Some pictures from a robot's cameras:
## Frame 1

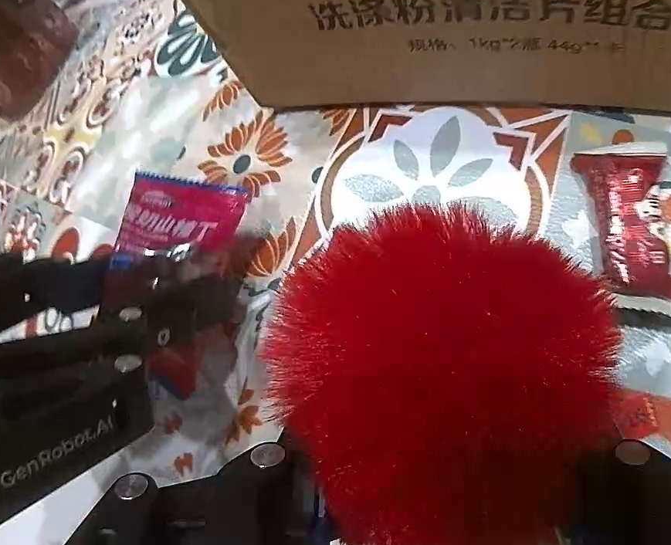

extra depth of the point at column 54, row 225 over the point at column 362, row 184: 3 inches
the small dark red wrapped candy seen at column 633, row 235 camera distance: 5 inches
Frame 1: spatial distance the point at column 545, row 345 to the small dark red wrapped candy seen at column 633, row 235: 3 inches
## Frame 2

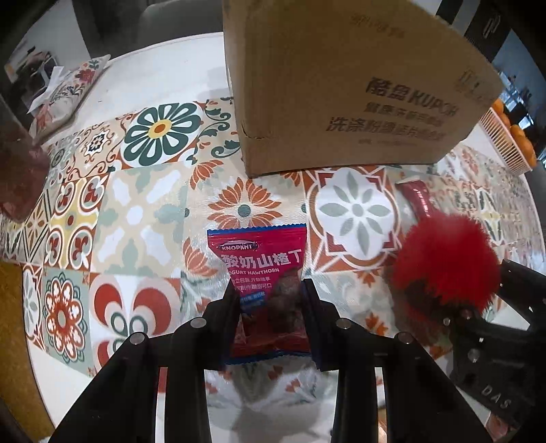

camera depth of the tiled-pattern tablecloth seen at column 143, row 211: 6 inches
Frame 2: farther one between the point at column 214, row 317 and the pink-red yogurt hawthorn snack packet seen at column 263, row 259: The pink-red yogurt hawthorn snack packet seen at column 263, row 259
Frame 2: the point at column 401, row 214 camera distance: 7 inches
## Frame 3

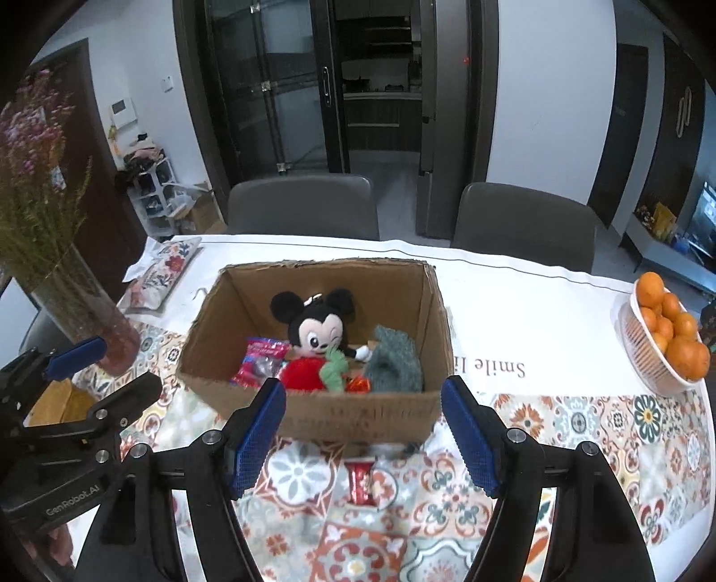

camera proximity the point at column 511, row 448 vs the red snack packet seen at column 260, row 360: The point at column 511, row 448
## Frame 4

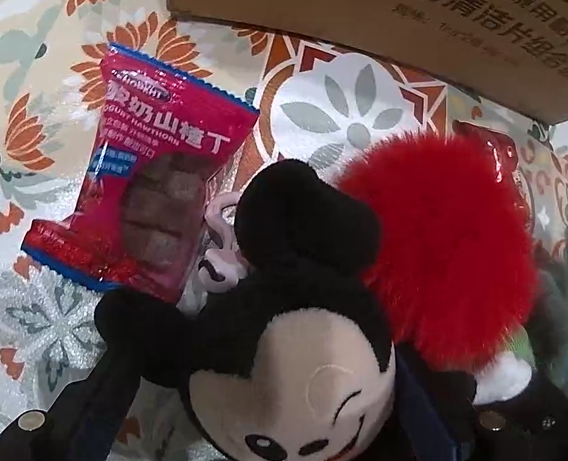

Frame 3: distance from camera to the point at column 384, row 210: 82 inches
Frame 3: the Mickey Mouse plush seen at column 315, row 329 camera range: 11 inches
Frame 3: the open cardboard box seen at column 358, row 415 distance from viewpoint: 8 inches
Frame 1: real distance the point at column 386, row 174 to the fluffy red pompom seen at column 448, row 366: 5 inches
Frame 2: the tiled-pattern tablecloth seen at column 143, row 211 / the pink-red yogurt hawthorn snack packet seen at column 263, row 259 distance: 5 inches
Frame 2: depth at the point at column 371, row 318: 5 inches
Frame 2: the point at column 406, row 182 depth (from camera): 7 inches
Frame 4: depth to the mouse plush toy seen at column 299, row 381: 3 inches
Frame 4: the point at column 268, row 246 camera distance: 4 inches
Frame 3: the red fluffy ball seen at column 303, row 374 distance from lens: 11 inches
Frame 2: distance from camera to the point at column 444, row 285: 3 inches
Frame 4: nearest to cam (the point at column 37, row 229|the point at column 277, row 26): The point at column 37, row 229
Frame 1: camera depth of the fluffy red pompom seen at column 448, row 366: 3 inches
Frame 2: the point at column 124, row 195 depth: 6 inches
